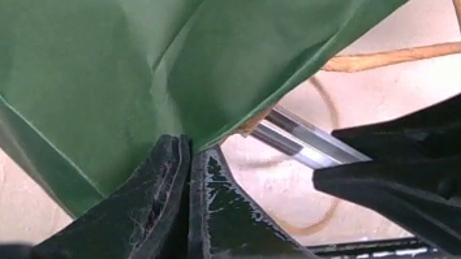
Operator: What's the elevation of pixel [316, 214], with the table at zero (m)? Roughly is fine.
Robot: Its height is 0.00 metres.
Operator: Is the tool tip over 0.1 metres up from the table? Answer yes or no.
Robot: yes
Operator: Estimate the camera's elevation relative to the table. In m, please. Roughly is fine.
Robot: It's 0.34 metres up.
